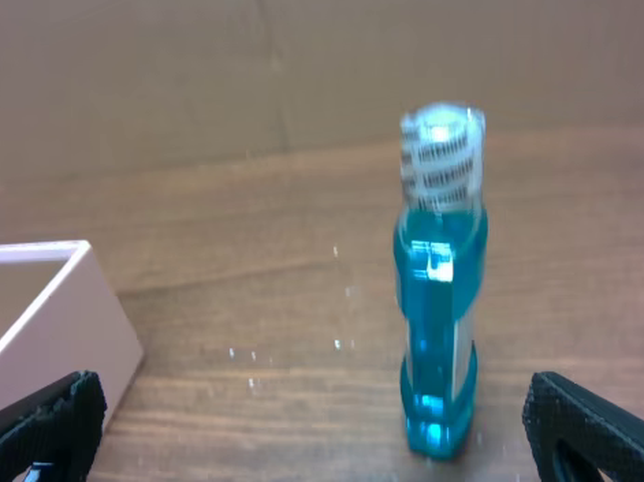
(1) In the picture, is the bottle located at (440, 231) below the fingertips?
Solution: no
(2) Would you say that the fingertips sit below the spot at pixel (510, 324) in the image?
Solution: yes
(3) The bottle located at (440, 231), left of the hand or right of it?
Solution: right
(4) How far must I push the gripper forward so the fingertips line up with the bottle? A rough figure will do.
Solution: 8 cm
